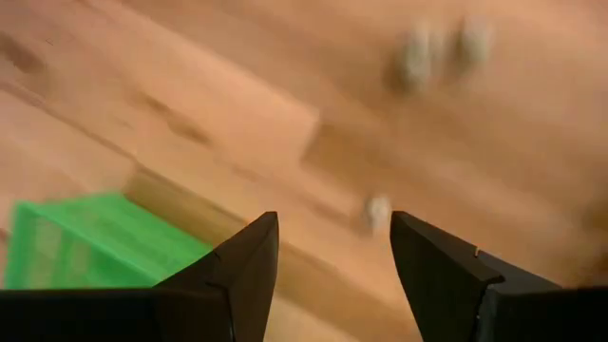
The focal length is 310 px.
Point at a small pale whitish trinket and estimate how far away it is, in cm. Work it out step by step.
Position in the image: (378, 209)
Endpoints: (366, 214), (391, 209)
Apparent size = √((391 − 366)² + (214 − 209)²) = 25 px
True size ≈ 1.5 cm
Distance = focal length × true size ÷ apparent size = 310 × 1.5 ÷ 25 = 18.6 cm
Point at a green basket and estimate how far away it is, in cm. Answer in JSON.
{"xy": [91, 242], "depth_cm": 16.5}
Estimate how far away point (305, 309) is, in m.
0.219
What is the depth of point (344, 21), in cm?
15.8
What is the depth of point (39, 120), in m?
0.219
